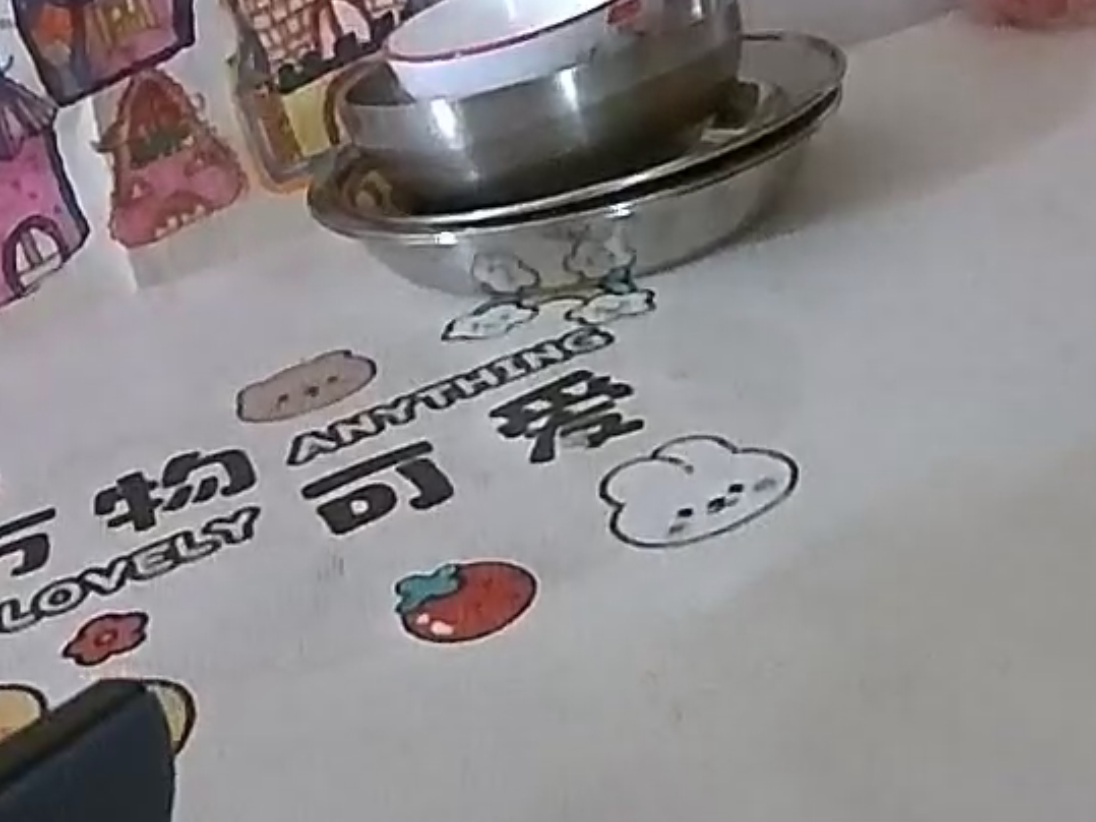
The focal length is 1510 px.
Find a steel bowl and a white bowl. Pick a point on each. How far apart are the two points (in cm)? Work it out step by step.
Steel bowl: pixel (609, 116), depth: about 41.9 cm
White bowl: pixel (450, 60), depth: about 42.4 cm
Difference across the image: about 4.9 cm
Depth difference = 42.4 - 41.9 = 0.5 cm
Straight-line distance = sqrt(difference across the image^2 + depth difference^2) = sqrt(4.9^2 + 0.5^2) = 4.9 cm
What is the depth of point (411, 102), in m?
0.449
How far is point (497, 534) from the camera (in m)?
0.315
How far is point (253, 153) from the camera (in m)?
0.510
